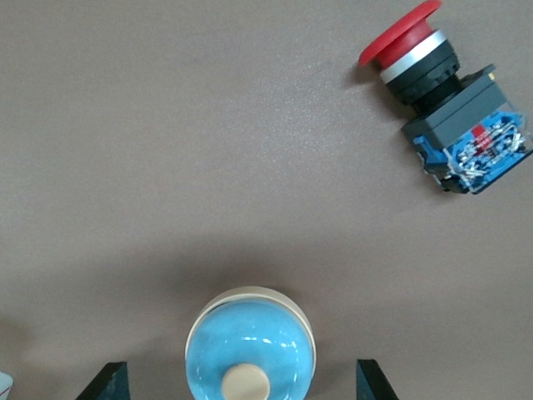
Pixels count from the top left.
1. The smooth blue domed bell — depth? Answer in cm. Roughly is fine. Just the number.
16
